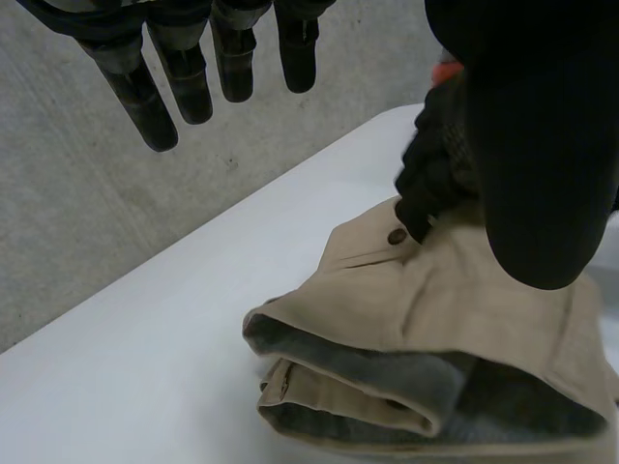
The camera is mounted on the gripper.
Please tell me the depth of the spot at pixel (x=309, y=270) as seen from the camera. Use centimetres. 41
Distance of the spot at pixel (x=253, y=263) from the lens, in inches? 19
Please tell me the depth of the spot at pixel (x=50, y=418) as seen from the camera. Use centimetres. 36
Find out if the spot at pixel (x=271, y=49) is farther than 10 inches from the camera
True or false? true
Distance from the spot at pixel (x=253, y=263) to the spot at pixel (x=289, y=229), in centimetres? 8
